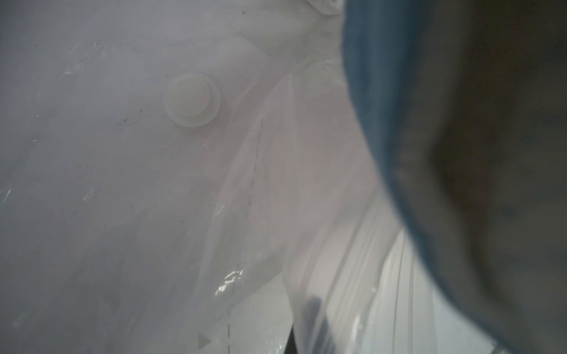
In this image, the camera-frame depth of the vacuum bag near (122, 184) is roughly 186 mm.
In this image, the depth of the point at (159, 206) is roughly 186 mm.
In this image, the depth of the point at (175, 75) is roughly 208 mm.
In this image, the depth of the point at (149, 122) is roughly 197 mm.
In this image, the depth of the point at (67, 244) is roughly 174 mm.
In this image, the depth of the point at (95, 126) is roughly 192 mm.
